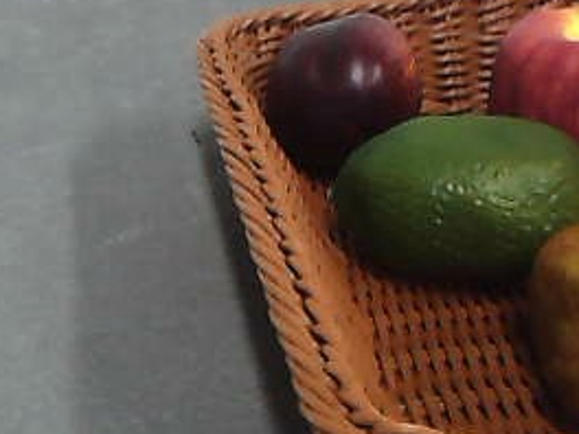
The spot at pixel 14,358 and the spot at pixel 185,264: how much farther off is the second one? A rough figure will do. About 5 centimeters.
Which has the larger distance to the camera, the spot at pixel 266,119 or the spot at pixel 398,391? The spot at pixel 266,119.
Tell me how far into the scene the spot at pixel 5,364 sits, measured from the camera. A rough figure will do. About 33 centimeters.
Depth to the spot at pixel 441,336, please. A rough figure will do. About 32 centimeters.
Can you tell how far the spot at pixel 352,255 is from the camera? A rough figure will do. About 36 centimeters.
